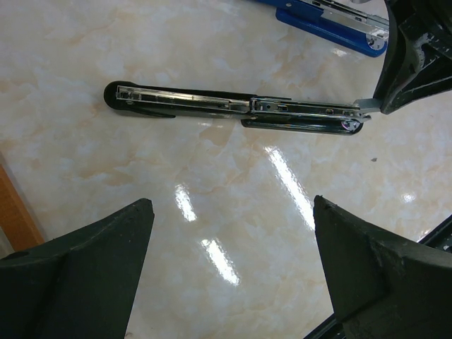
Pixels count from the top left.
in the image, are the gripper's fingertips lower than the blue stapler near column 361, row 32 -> yes
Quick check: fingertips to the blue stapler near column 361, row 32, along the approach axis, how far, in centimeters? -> 26.4 cm
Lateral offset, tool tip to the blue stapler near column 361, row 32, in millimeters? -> right 158 mm
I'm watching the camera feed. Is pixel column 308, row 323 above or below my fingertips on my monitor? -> below
